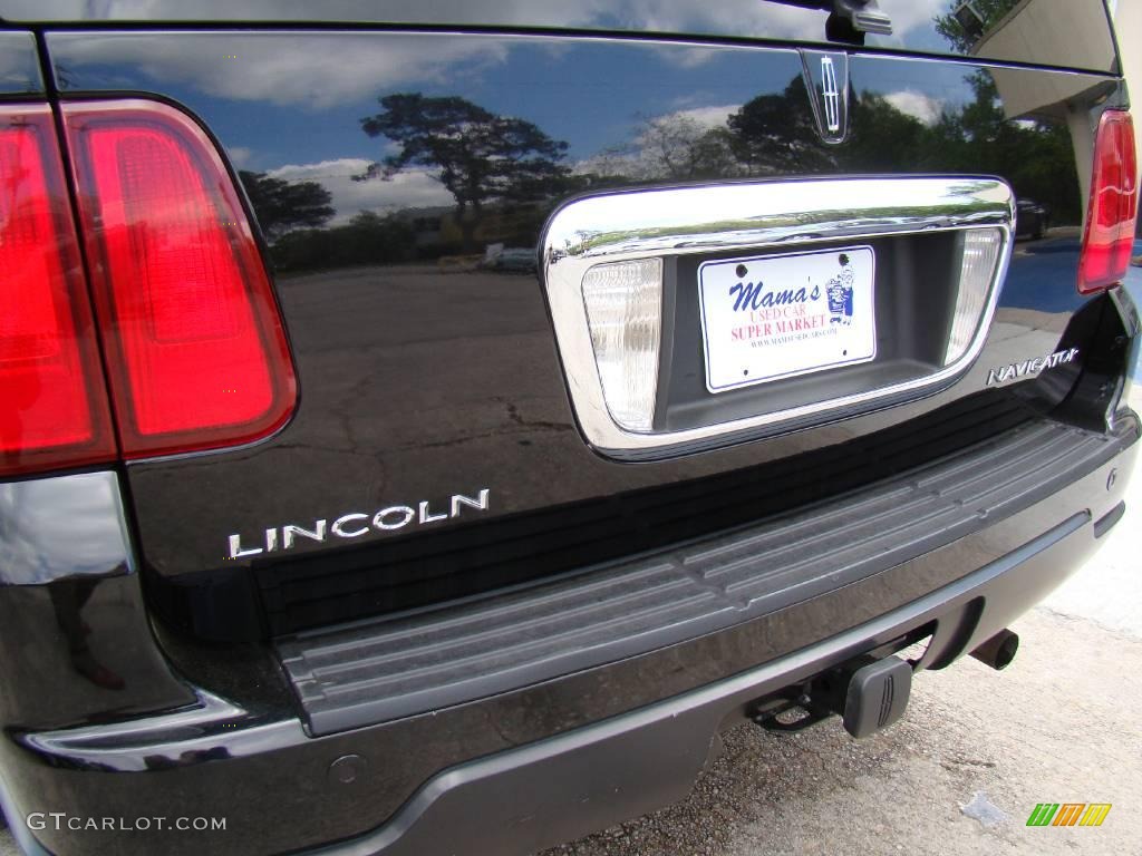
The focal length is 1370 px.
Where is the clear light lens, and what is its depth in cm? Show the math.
Pixel: (626, 337)
Edges: (621, 262), (632, 430)
Span in pixels = √((632 - 621)² + (430 - 262)²) = 168 px
Physical span ≈ 18.9 cm
Depth = focal length · physical span / span in pixels = 1370 · 18.9 / 168 = 154.1 cm
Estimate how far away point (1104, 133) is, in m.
1.99
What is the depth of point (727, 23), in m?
1.57
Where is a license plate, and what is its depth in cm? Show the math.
Pixel: (785, 315)
Edges: (703, 336), (871, 294)
Span in pixels = √((871 - 703)² + (336 - 294)²) = 173 px
Physical span ≈ 21.3 cm
Depth = focal length · physical span / span in pixels = 1370 · 21.3 / 173 = 168.7 cm
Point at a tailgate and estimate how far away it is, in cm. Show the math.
Pixel: (541, 268)
Edges: (134, 467), (1085, 195)
Span in pixels = √((1085 - 134)² + (467 - 195)²) = 989 px
Physical span ≈ 108.1 cm
Depth = focal length · physical span / span in pixels = 1370 · 108.1 / 989 = 149.7 cm
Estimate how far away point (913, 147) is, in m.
1.73
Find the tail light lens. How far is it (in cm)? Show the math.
Pixel: (176, 282)
Edges: (125, 100), (224, 443)
Span in pixels = √((224 - 125)² + (443 - 100)²) = 357 px
Physical span ≈ 33.7 cm
Depth = focal length · physical span / span in pixels = 1370 · 33.7 / 357 = 129.3 cm
